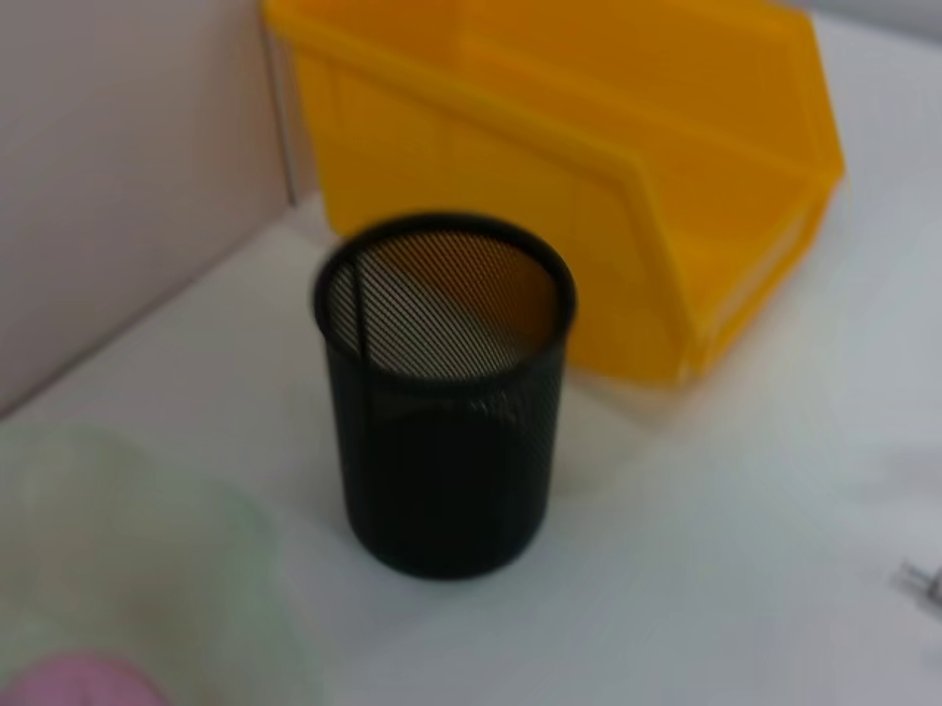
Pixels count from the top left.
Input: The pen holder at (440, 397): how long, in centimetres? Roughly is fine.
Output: 13 cm.
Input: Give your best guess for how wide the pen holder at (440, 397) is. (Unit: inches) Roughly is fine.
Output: 3 in.
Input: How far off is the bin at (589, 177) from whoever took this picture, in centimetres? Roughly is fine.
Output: 32 cm.
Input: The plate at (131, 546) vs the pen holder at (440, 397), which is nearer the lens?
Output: The pen holder.
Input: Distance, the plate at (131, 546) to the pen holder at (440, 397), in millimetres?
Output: 121 mm.
